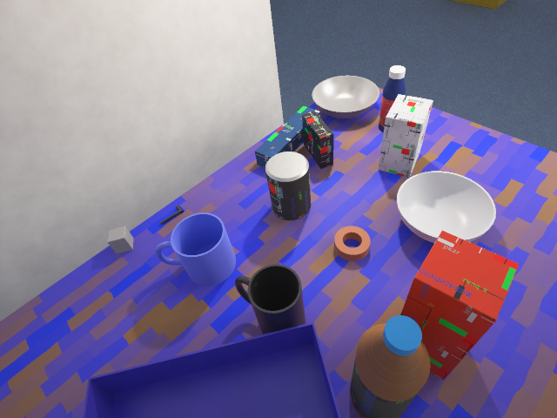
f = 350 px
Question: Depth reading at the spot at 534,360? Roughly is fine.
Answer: Approx. 460 mm

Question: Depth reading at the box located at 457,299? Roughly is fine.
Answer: Approx. 328 mm

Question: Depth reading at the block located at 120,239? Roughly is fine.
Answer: Approx. 623 mm

